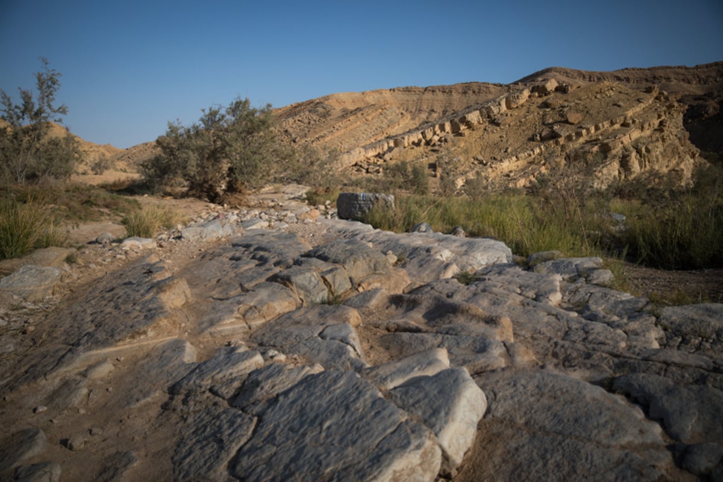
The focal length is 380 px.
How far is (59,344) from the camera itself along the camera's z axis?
2.65 meters

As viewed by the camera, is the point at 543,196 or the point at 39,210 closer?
the point at 39,210

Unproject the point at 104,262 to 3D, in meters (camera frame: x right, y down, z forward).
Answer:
(-2.99, 0.26, 4.47)

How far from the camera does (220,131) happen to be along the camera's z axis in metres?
9.84

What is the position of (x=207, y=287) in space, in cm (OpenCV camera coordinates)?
(-147, 45, 366)

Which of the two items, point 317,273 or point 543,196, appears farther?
point 543,196

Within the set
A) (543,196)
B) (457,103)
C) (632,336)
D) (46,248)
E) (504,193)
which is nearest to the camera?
(632,336)

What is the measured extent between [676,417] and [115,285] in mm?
4142

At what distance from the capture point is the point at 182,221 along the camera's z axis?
6.73 metres

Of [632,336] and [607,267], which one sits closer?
[632,336]

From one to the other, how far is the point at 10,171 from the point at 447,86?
36.1 meters

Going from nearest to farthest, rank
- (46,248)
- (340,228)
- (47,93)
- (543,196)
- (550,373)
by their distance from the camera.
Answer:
(550,373), (46,248), (340,228), (543,196), (47,93)

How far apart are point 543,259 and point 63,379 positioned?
13.7ft

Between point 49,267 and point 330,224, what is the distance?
3.65 meters

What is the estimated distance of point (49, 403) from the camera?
2.16 metres

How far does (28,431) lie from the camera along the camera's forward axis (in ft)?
6.34

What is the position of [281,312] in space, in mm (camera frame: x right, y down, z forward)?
(-673, 598, 3213)

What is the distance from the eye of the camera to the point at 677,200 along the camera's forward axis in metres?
5.37

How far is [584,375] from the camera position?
7.19ft

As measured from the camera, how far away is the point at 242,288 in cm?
355

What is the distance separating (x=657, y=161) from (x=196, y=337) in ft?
77.8

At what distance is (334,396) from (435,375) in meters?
0.54

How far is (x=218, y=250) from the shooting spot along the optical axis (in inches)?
192
